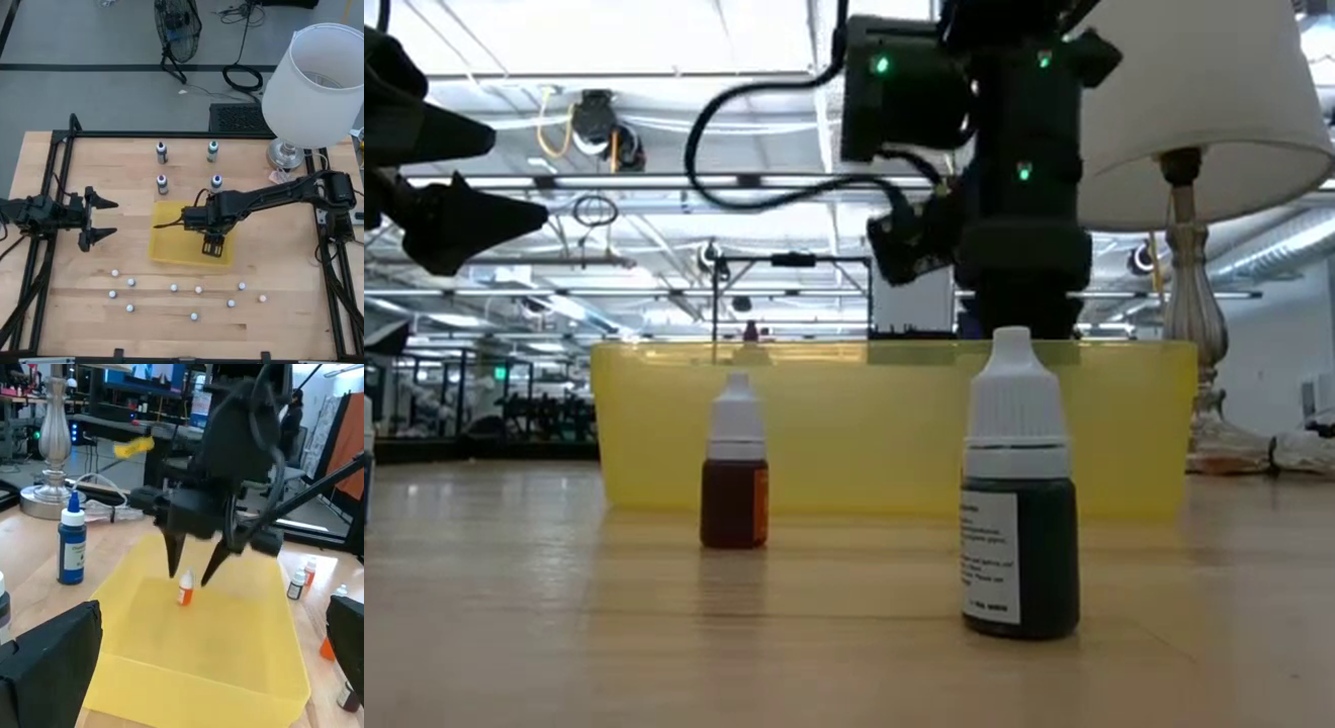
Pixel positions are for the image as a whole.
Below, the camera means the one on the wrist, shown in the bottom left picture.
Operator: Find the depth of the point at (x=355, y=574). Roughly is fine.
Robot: 62 cm
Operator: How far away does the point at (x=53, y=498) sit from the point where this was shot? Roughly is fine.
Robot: 63 cm
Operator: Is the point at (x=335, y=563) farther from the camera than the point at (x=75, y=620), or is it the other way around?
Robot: the point at (x=335, y=563)
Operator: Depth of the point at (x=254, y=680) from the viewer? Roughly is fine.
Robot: 32 cm
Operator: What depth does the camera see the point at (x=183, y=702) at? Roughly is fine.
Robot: 25 cm
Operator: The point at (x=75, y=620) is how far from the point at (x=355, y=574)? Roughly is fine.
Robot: 64 cm
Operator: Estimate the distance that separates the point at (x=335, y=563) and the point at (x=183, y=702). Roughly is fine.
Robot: 52 cm
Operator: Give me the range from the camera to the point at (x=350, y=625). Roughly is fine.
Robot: 9 cm
